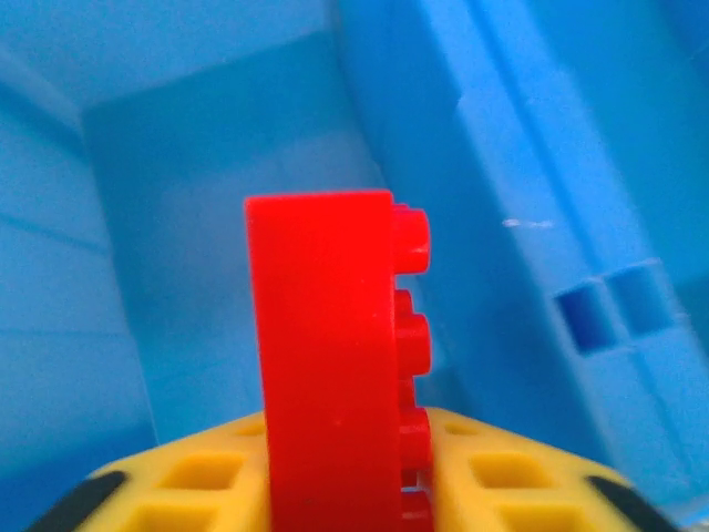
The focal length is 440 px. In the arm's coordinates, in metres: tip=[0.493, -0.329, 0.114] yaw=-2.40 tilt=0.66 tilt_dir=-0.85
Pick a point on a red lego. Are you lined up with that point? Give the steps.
Red lego: pixel (343, 338)
Going straight down, the gripper lands at: (354, 428)
Error right in the image: about -0.001 m
Error up in the image: about 0.018 m
Image right, in the arm's axes = (cos(yaw), sin(yaw)) = (cos(-2.40), sin(-2.40)) = (-0.737, -0.675)
Image up, in the arm's axes = (-sin(yaw), cos(yaw)) = (0.675, -0.737)
Move = error right * image right + error up * image up = -0.001 * (-0.737, -0.675) + 0.018 * (0.675, -0.737) = (0.013, -0.013) m
Goal = tip + move = (0.493, -0.329) + (0.013, -0.013) = (0.506, -0.342) m
Distance to move = sqrt(0.013^2 + (-0.013)^2) = 0.018 m
Lined up (within 0.02 m)? 0.018 < 0.02, so yes
